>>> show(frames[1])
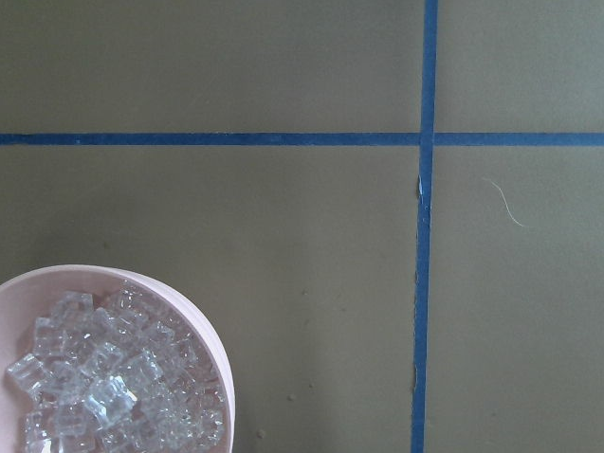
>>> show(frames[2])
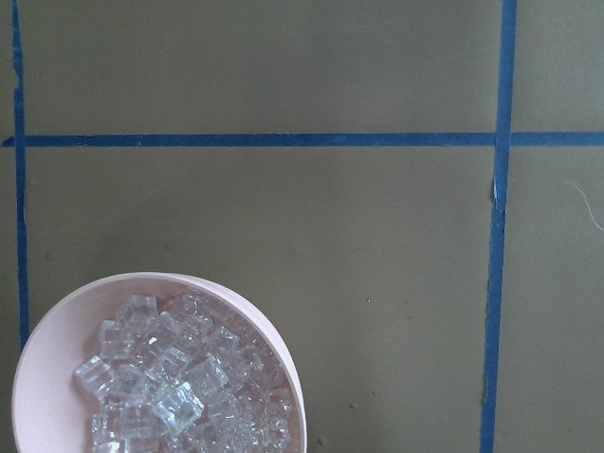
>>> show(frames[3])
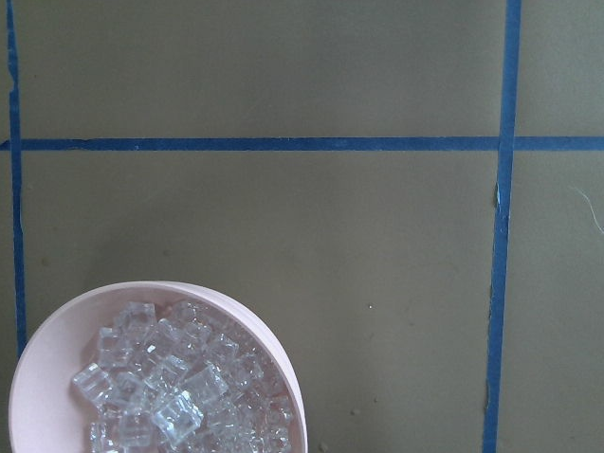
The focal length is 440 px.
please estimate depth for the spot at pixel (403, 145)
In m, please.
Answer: 0.334 m.
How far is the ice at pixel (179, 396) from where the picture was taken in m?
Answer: 0.307 m.
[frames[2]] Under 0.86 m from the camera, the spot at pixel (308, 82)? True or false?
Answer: True.
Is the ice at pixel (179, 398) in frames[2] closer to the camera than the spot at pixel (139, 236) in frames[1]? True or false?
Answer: True.
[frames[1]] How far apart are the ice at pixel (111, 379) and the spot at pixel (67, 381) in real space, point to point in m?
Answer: 0.044 m.
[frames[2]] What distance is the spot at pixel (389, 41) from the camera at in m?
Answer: 0.335 m.
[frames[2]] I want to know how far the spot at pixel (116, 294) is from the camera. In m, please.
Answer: 0.321 m.
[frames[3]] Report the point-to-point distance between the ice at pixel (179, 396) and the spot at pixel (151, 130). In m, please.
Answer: 0.210 m.
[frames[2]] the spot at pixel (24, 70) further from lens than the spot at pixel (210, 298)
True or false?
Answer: True.
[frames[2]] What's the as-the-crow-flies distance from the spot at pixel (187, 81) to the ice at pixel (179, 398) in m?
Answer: 0.247 m.
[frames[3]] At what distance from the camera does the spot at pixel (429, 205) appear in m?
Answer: 0.335 m.
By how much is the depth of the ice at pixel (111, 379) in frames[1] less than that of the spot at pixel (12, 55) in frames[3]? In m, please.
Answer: 0.057 m.
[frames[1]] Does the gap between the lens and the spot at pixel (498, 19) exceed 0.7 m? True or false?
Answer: False.
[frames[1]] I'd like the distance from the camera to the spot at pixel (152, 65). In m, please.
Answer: 0.365 m.
